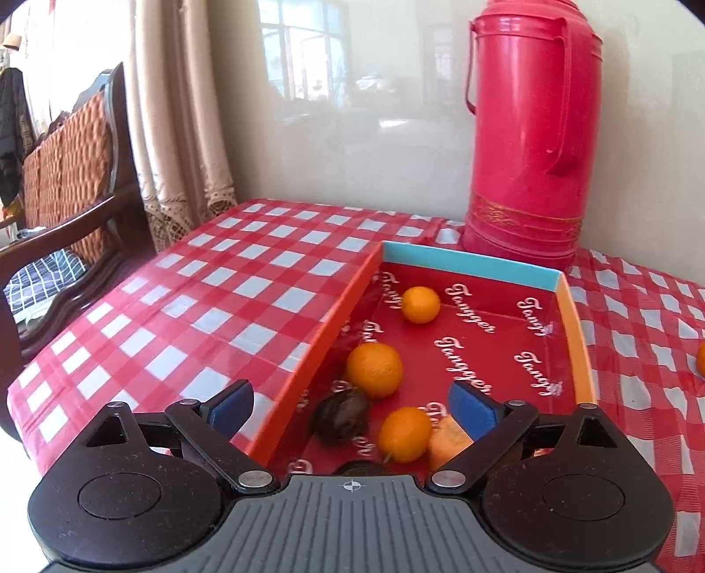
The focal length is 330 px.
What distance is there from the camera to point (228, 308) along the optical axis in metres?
0.317

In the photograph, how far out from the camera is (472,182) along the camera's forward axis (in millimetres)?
351

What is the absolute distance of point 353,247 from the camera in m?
0.405

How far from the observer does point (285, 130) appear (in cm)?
52.7

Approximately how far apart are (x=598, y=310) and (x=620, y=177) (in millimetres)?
227

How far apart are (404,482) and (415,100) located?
1.617 feet

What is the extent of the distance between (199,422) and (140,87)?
2.088 ft

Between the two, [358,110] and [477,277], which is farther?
[358,110]

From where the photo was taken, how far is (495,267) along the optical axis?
0.265 m

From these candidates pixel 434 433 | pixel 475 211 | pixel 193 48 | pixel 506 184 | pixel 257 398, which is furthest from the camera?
pixel 193 48

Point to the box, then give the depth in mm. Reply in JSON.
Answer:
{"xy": [484, 334], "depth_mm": 267}

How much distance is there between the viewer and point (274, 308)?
313 mm

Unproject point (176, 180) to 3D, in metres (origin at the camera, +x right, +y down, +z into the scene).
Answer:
(-0.336, -0.238, 0.534)

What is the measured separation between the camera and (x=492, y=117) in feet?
0.892

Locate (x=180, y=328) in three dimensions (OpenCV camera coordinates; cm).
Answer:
(-16.9, 2.3, 29.4)

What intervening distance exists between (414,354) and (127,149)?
74.9cm

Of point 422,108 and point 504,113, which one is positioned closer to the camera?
point 504,113

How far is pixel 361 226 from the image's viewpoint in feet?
1.483
